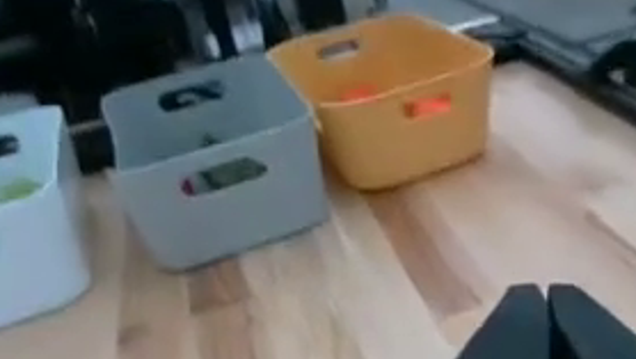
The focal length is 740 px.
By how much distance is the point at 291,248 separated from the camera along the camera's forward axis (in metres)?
0.523

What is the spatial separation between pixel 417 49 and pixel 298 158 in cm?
22.1

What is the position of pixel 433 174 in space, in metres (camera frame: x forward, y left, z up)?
(0.571, -0.091, 0.004)

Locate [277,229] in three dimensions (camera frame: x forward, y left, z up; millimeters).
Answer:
(539, 25, -36)

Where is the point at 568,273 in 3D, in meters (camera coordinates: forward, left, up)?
(0.416, -0.147, -0.055)

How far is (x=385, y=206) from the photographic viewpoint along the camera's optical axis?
544 millimetres

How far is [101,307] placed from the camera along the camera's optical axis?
51.3 cm

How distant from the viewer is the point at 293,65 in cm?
70.0

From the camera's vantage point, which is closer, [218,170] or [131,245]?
[218,170]

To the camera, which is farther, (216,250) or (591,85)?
(591,85)

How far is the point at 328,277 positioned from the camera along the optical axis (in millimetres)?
478

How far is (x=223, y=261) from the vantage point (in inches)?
20.88

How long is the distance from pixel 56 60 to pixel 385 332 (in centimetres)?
71.5

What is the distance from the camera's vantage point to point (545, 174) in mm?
528

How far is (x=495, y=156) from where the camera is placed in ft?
1.885

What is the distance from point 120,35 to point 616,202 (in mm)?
440

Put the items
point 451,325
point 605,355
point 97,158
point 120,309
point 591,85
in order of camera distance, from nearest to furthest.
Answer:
point 605,355 → point 451,325 → point 120,309 → point 591,85 → point 97,158

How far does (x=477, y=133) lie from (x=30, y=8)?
65.3cm

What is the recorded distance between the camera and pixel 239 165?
0.529 meters

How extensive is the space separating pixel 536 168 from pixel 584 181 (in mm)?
47

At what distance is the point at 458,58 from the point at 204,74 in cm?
22.2

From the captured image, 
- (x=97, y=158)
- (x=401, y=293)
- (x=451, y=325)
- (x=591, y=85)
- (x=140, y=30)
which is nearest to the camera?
(x=451, y=325)

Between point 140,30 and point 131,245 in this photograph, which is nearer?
point 131,245
